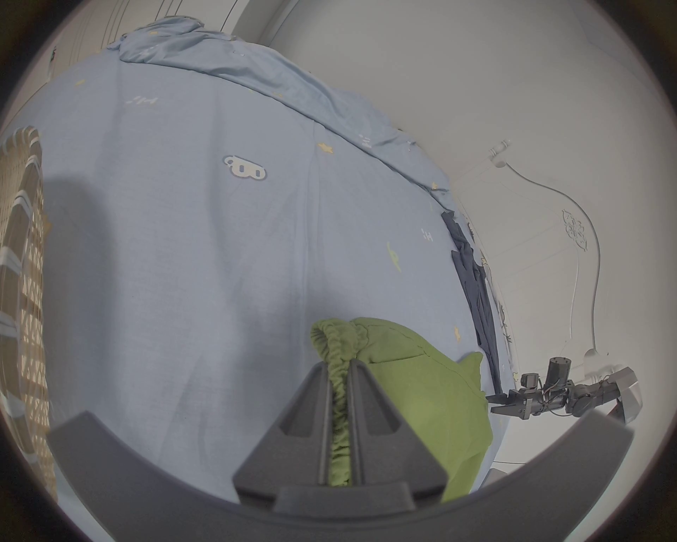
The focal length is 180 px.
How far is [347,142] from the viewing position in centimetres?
38.7

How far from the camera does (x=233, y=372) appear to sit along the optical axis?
104mm

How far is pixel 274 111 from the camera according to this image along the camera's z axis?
266 millimetres

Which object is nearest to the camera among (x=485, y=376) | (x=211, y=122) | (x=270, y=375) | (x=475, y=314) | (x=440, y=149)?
(x=270, y=375)

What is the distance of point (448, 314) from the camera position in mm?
333

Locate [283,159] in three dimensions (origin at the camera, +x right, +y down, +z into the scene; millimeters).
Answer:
(-75, -153, 223)

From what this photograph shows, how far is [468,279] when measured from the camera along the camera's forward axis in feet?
1.630

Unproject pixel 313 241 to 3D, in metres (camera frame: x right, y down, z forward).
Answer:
(-0.026, -0.031, 0.196)

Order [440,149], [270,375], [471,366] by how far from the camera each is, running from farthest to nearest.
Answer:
[440,149] → [471,366] → [270,375]

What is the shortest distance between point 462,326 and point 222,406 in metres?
0.452

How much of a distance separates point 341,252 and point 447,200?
72.5cm

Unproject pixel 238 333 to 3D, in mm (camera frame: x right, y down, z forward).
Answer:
(-72, 46, 118)

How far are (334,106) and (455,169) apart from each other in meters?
1.182

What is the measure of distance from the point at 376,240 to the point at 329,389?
0.757ft

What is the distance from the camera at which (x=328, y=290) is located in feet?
0.595

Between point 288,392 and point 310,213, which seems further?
point 310,213

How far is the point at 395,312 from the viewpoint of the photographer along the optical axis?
9.07 inches

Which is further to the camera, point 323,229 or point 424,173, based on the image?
point 424,173

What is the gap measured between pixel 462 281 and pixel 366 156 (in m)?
0.434

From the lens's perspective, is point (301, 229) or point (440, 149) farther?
point (440, 149)

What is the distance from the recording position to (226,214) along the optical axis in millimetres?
146

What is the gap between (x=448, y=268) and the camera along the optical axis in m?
0.436

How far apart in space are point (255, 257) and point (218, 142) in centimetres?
16.5
